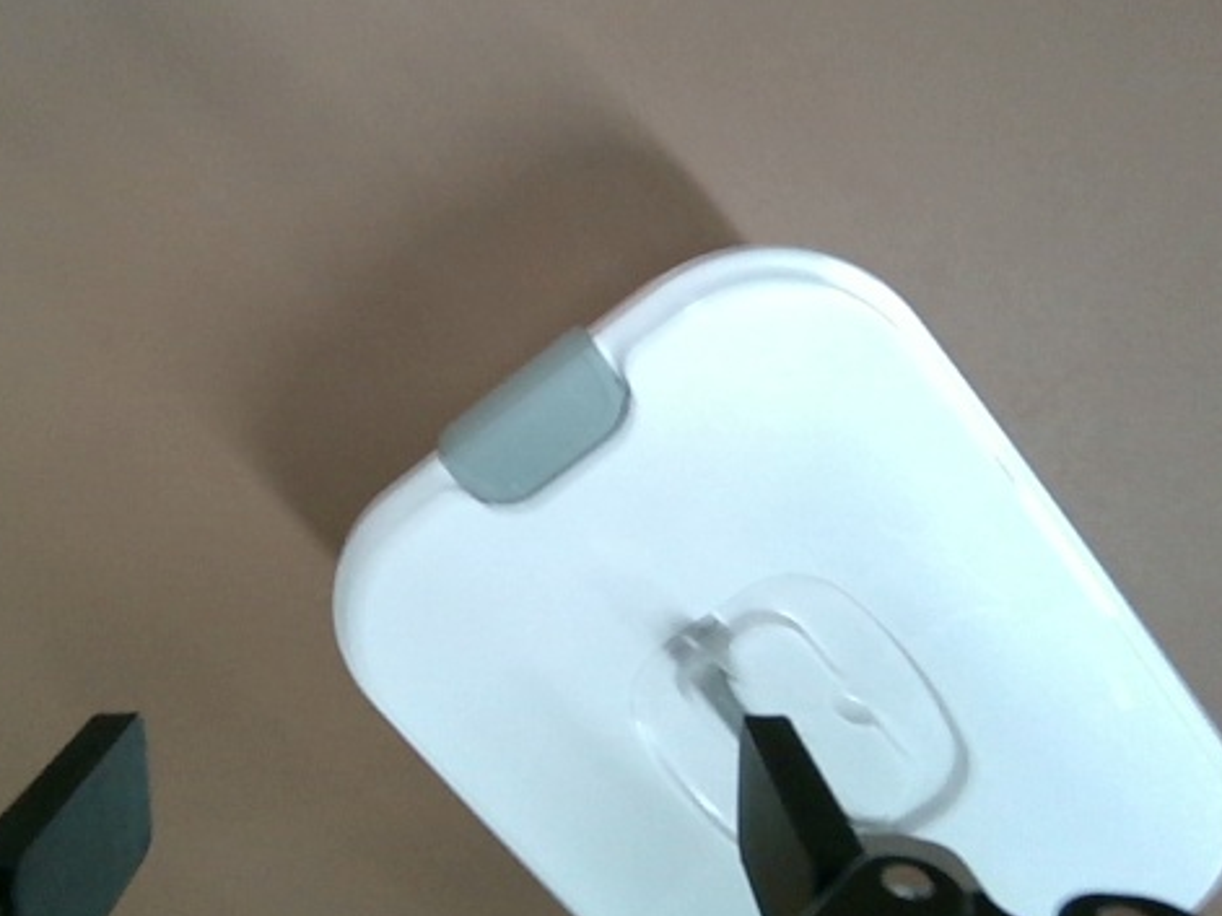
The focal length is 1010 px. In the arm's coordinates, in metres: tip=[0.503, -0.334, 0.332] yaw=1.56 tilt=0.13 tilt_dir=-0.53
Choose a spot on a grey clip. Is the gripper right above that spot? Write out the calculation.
Grey clip: at (535, 419)
Spot straight below the gripper: (514, 475)
Offset right in the picture ≈ 0.008 m
Offset up in the picture ≈ 0.019 m
Picture right, in the arm's axes = (cos(yaw), sin(yaw)) = (cos(1.56), sin(1.56)) = (0.011, 1.000)
Picture up, in the arm's axes = (-sin(yaw), cos(yaw)) = (-1.000, 0.011)
Move = offset right × picture right + offset up × picture up = 0.008 × (0.011, 1.000) + 0.019 × (-1.000, 0.011) = (-0.019, 0.008) m
New position = tip + move = (0.503, -0.334) + (-0.019, 0.008) = (0.484, -0.326) m
Length of the move = √((-0.019)² + 0.008²) = 0.021 m
Lined up (within 0.02 m)? 0.021 ≥ 0.02, so no
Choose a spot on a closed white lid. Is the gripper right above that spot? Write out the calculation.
Closed white lid: at (810, 546)
Spot straight below the gripper: (514, 475)
Offset right in the picture ≈ 0.103 m
Offset up in the picture ≈ -0.031 m
Picture right, in the arm's axes = (cos(yaw), sin(yaw)) = (cos(1.56), sin(1.56)) = (0.011, 1.000)
Picture up, in the arm's axes = (-sin(yaw), cos(yaw)) = (-1.000, 0.011)
Move = offset right × picture right + offset up × picture up = 0.103 × (0.011, 1.000) + (-0.031) × (-1.000, 0.011) = (0.032, 0.103) m
New position = tip + move = (0.503, -0.334) + (0.032, 0.103) = (0.535, -0.231) m
Length of the move = √(0.032² + 0.103²) = 0.108 m
Lined up (within 0.02 m)? 0.108 ≥ 0.02, so no
